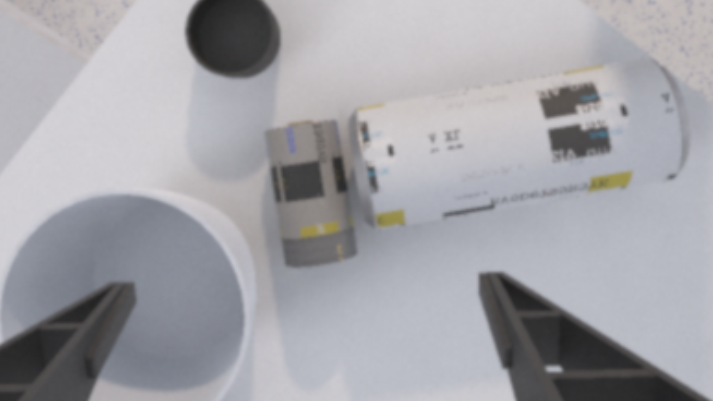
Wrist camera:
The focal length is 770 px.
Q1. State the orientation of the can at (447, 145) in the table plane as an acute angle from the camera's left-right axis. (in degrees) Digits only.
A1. 10

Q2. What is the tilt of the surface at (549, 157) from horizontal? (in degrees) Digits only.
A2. 15

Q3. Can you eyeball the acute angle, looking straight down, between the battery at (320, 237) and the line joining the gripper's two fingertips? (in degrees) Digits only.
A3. 83

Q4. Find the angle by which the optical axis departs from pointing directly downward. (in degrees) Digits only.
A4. 6

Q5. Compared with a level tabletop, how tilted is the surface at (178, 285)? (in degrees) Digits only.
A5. 0

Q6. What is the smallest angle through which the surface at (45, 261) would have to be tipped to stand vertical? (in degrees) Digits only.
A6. 7

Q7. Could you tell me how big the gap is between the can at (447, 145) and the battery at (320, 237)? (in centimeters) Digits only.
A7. 0.5

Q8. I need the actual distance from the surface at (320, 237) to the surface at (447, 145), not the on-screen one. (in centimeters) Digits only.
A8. 6.9

